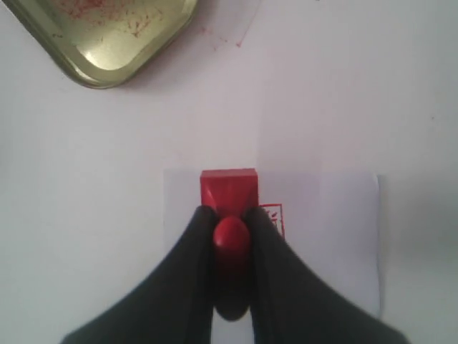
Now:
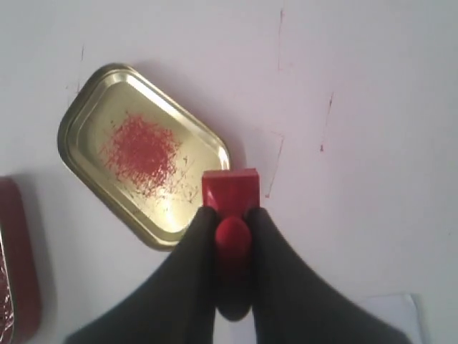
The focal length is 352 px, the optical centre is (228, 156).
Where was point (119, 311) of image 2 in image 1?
on the gripper
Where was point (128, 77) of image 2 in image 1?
out of view
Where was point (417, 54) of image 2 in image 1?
out of view
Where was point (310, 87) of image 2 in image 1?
out of view
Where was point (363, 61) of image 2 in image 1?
out of view
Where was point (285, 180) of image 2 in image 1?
[263, 27]
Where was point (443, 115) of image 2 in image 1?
out of view
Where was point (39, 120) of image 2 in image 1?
out of view
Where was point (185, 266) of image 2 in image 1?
on the gripper
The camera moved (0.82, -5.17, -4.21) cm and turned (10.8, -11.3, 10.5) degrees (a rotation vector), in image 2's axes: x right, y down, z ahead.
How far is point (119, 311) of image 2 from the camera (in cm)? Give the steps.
Match in image 1: it moves with the camera, so can't triangulate
Depth ≈ 6.7 cm
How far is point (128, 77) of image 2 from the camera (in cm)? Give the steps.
Match in image 1: out of view, so can't triangulate
Depth ≈ 27.2 cm
